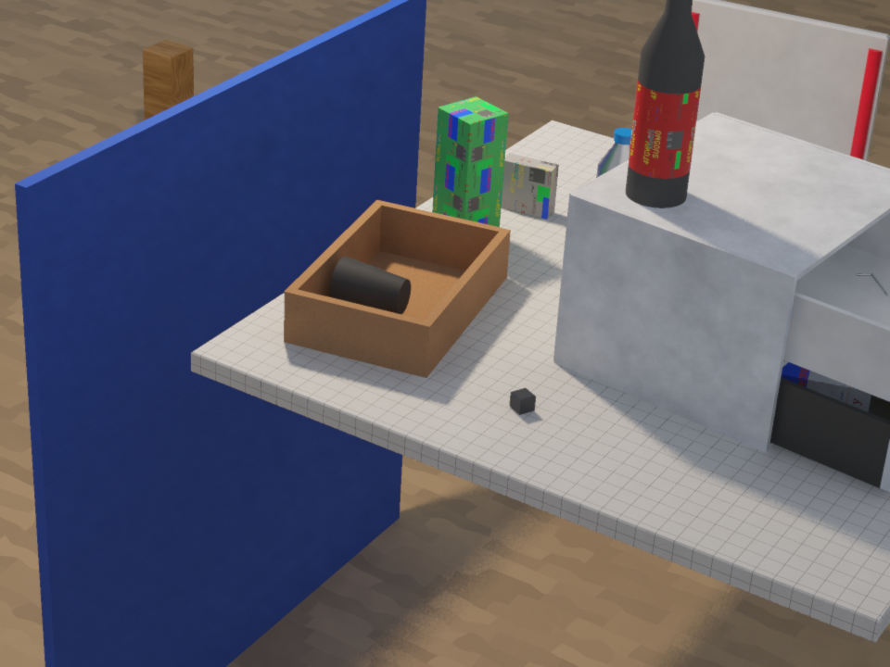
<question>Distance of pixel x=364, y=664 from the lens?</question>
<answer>335 cm</answer>
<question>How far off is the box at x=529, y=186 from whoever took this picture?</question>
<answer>282 cm</answer>
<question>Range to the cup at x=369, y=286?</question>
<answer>251 cm</answer>
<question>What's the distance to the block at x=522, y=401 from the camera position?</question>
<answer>235 cm</answer>
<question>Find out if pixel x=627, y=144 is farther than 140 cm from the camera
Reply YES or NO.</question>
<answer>YES</answer>
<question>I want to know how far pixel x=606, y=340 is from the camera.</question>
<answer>241 cm</answer>
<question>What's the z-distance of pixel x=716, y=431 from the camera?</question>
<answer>235 cm</answer>
